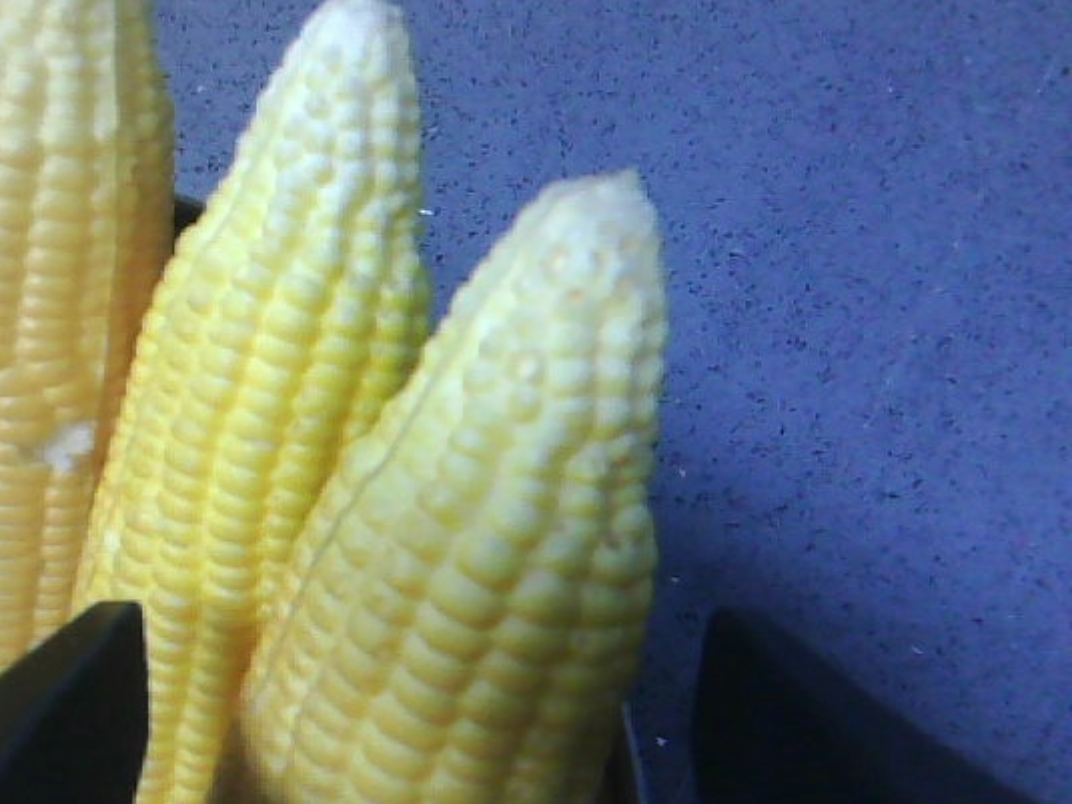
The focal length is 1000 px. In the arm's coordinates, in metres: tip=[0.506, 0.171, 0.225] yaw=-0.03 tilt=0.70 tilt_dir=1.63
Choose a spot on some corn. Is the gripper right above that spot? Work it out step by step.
Corn: pixel (23, 209)
Going straight down, the gripper lands at: (431, 679)
Error right in the image ≈ -0.055 m
Error up in the image ≈ 0.061 m
Image right, in the arm's axes = (cos(yaw), sin(yaw)) = (cos(-0.03), sin(-0.03)) = (1.000, -0.030)
Image up, in the arm's axes = (-sin(yaw), cos(yaw)) = (0.030, 1.000)
Move = error right × image right + error up × image up = -0.055 × (1.000, -0.030) + 0.061 × (0.030, 1.000) = (-0.053, 0.063) m
Target = tip + move = (0.506, 0.171) + (-0.053, 0.063) = (0.453, 0.234) m
Distance to move = √((-0.053)² + 0.063²) = 0.082 m
Lined up (within 0.02 m)? 0.082 ≥ 0.02, so no
